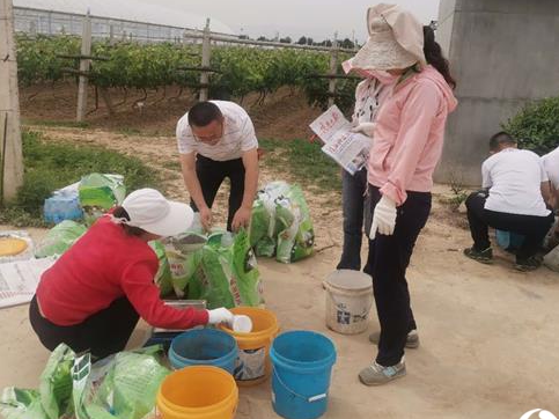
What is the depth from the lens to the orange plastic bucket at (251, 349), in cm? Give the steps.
Opposite edges: (251, 306), (251, 383)
Actual size across the view ≈ 34.9 cm
Size in pixels = 383 - 306 = 77 px
Focal length ≈ 540 px
Distance = focal length * actual size / size in pixels = 540 * 34.9 / 77 = 244.8 cm
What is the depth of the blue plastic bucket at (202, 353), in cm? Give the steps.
Opposite edges: (169, 345), (238, 353)
Actual size across the view ≈ 30.9 cm
Size in pixels = sqrt((238 - 169)^2 + (353 - 345)^2) = 69 px
Distance = focal length * actual size / size in pixels = 540 * 30.9 / 69 = 241.8 cm
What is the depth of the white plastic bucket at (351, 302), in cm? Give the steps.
Opposite edges: (348, 269), (348, 335)
Actual size across the view ≈ 37.1 cm
Size in pixels = 335 - 269 = 66 px
Distance = focal length * actual size / size in pixels = 540 * 37.1 / 66 = 303.5 cm
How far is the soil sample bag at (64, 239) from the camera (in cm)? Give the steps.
Opposite edges: (37, 257), (78, 221)
Actual size across the view ≈ 35.3 cm
Size in pixels = sqrt((78 - 37)^2 + (257 - 221)^2) = 55 px
Distance = focal length * actual size / size in pixels = 540 * 35.3 / 55 = 346.6 cm
